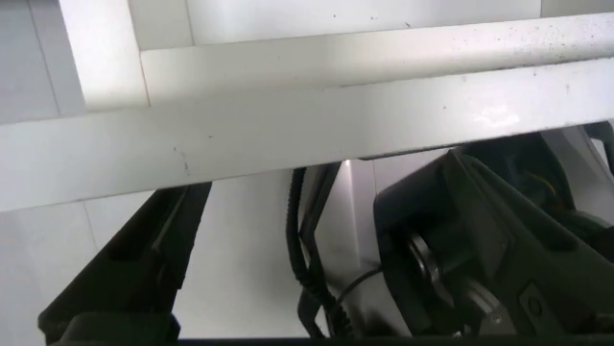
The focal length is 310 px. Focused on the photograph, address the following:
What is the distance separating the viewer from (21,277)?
22.56 inches

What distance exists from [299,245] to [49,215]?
0.449m

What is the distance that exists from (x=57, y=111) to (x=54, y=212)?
0.177 m

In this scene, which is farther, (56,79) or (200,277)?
(200,277)

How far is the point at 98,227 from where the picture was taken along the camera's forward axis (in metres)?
0.570

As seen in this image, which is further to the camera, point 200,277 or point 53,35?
point 200,277

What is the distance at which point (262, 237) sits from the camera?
0.637 metres

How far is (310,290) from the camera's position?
1.478 feet

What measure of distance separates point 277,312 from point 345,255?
31.5cm

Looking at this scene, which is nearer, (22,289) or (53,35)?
(53,35)

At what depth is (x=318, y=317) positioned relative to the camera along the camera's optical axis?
1.544 ft

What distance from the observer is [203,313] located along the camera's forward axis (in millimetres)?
673

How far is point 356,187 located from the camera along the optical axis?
16.69 inches

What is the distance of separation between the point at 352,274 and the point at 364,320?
7.8cm

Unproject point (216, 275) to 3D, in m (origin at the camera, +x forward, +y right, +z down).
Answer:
(0.658, -0.182, 0.209)

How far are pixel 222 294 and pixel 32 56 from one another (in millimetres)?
539

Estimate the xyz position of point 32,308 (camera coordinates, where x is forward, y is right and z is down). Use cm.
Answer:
(59.0, -50.9, 25.0)

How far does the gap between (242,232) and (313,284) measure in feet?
0.733

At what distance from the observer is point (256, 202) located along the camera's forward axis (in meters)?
0.616

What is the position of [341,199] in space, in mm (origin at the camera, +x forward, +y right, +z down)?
(432, 51, 33)

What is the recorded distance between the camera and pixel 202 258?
64.7 cm
